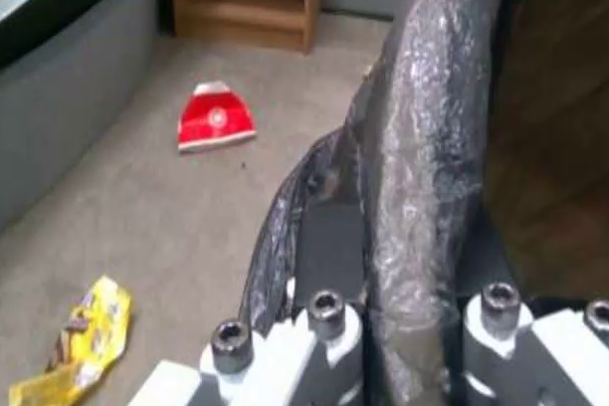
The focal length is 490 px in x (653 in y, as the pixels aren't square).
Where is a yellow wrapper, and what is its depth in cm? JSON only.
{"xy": [72, 376], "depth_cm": 57.9}
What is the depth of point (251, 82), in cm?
125.4
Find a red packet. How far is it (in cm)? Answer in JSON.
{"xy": [215, 117], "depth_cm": 103.4}
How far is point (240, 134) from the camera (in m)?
1.06
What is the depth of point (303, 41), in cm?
141.3
